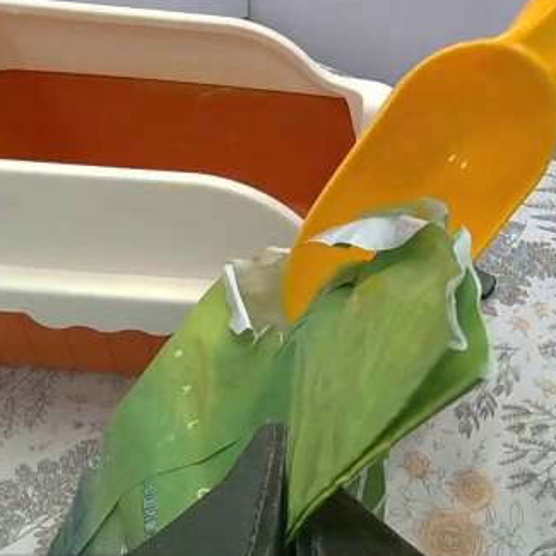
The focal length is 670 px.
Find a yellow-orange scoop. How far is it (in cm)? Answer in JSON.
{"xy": [466, 130], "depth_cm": 22.5}
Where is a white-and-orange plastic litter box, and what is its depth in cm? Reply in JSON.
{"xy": [55, 170], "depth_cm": 34.4}
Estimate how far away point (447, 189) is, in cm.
23.5
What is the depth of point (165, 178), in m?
0.347
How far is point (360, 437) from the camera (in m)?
0.100
